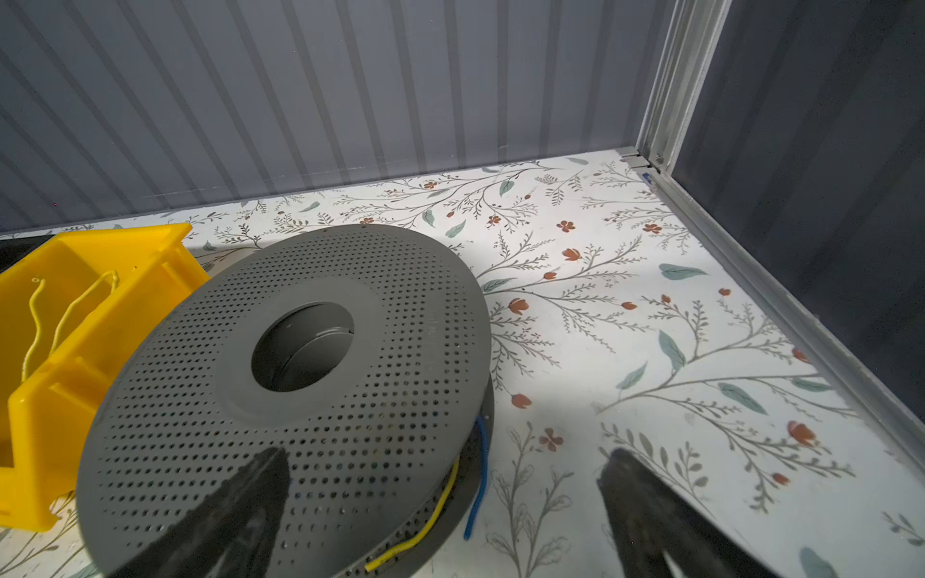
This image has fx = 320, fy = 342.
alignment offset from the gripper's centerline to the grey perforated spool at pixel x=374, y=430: 29 millimetres left, 26 millimetres down
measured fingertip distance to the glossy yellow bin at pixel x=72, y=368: 213 millimetres
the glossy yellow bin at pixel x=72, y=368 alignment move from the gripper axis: 197 millimetres left, 29 millimetres down
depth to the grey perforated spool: 136 millimetres
